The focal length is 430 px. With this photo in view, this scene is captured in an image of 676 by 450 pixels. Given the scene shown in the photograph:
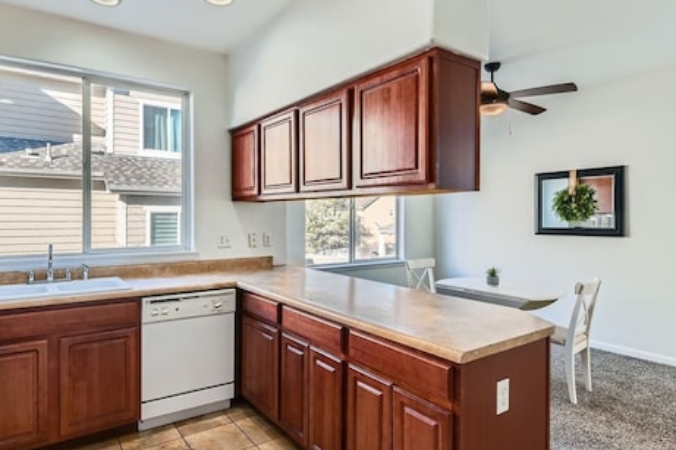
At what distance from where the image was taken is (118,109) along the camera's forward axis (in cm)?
304

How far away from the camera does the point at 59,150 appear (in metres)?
2.80

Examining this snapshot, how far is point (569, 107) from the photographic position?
4.54 metres

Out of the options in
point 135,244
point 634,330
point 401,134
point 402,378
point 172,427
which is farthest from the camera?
point 634,330

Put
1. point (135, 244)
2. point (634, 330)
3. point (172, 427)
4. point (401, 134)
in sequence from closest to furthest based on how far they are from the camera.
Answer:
point (401, 134) → point (172, 427) → point (135, 244) → point (634, 330)

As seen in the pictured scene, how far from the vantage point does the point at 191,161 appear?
3.29 meters

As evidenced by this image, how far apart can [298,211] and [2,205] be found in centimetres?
218

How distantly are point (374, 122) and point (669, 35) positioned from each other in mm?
2630

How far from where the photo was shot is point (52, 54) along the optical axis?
266cm

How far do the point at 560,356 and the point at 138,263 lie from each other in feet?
12.2

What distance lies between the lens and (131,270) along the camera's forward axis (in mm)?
2942

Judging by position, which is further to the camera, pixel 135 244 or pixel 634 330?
pixel 634 330

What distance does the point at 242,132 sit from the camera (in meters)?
3.32

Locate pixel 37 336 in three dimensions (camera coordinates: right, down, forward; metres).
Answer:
(-1.60, 0.59, 2.15)

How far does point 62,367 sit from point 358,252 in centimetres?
380

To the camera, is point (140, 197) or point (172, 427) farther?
point (140, 197)

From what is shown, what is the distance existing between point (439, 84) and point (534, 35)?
1813 millimetres

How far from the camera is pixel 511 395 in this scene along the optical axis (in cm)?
166

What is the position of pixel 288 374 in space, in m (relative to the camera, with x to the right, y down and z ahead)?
(-0.29, 0.84, 2.39)

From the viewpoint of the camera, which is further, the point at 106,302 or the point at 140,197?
the point at 140,197

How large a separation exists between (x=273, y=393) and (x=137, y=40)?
8.68ft

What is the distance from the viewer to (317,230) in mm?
5125

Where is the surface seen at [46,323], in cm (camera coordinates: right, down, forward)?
(-157, 53, 217)
